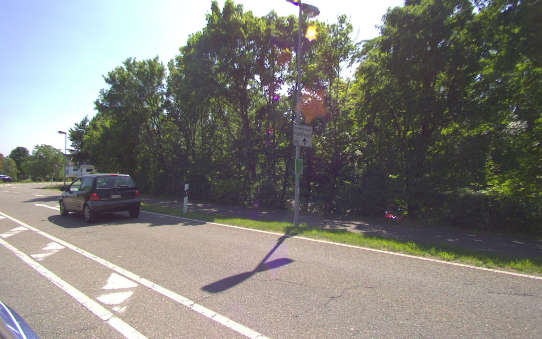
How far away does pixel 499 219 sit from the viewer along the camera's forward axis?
9.99 m

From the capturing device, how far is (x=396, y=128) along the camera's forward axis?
1381 cm

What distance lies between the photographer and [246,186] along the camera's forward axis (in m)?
18.1

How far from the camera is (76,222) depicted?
8.77 metres

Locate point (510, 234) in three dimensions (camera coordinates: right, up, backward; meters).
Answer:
(6.81, -1.80, -9.06)

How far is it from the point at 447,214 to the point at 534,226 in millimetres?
2241

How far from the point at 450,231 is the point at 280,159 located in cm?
902

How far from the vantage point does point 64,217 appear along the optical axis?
9.92 m

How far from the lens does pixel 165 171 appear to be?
24.4 meters

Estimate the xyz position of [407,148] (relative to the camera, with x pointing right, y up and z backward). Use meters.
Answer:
(4.86, 0.75, -11.24)

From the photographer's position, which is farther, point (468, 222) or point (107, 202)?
point (468, 222)

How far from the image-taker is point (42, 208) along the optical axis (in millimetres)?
12670

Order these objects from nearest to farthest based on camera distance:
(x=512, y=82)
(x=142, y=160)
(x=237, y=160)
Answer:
1. (x=512, y=82)
2. (x=237, y=160)
3. (x=142, y=160)

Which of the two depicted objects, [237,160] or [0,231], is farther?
[237,160]

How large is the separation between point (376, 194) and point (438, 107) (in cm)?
397

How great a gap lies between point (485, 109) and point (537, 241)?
3641mm

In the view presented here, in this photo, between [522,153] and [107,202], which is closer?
[107,202]

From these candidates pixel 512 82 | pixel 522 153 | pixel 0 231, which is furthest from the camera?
pixel 512 82

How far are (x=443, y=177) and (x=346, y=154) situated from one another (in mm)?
4044

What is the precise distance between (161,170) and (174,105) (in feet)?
19.1

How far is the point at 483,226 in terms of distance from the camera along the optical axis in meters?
10.0

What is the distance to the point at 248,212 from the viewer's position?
1407 centimetres

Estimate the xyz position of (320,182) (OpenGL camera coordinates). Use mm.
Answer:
(2467, -616, -15646)
